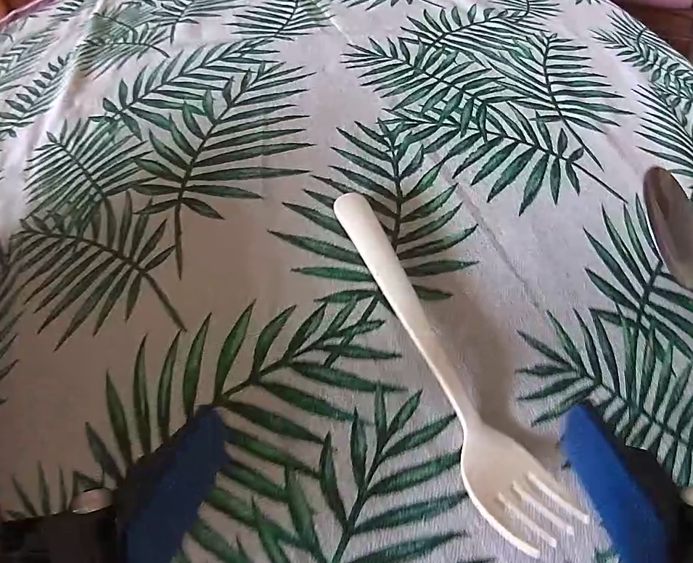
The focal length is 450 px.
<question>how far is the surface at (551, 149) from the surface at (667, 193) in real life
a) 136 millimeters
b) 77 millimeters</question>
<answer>b</answer>
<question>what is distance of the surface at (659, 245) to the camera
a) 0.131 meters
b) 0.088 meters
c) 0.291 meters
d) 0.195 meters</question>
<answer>a</answer>
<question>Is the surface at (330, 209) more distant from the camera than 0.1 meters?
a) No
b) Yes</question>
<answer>b</answer>
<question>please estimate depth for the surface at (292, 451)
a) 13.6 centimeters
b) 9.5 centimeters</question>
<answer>a</answer>
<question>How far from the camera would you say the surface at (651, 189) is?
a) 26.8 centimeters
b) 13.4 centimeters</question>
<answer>b</answer>
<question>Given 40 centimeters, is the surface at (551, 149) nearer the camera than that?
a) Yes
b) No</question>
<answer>a</answer>
